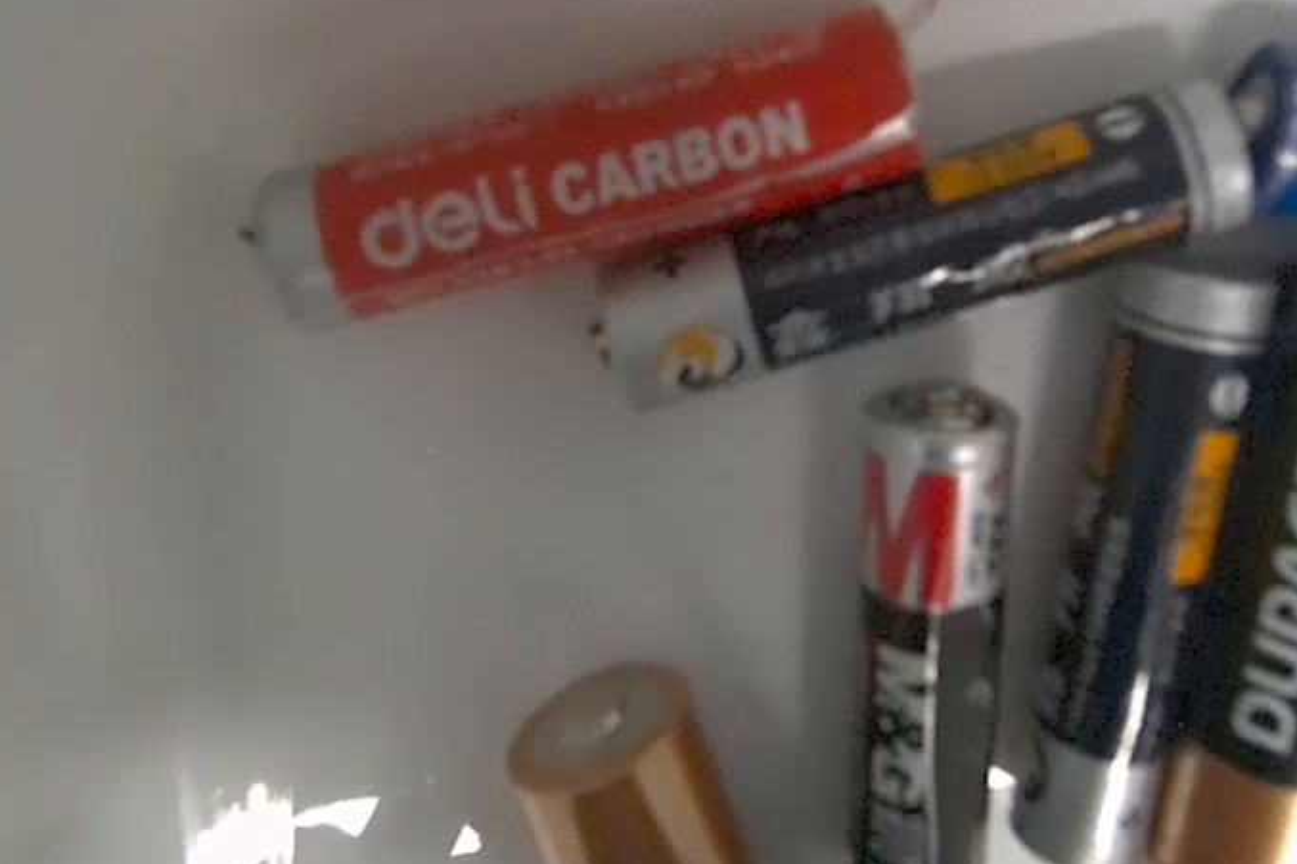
Prompt: distance from camera to the red battery at x=769, y=125?
Response: Roughly 8.2 centimeters.

Prompt: How far does the red battery at x=769, y=125 extend at its longest?
Response: Roughly 4.3 centimeters.

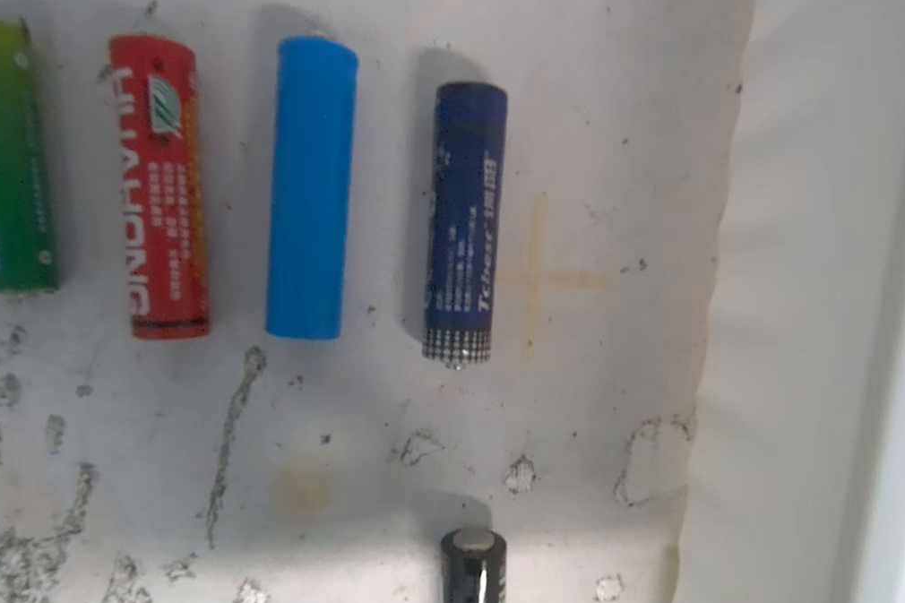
Prompt: distance from camera to the dark battery at x=469, y=116?
Response: Roughly 10.6 centimeters.

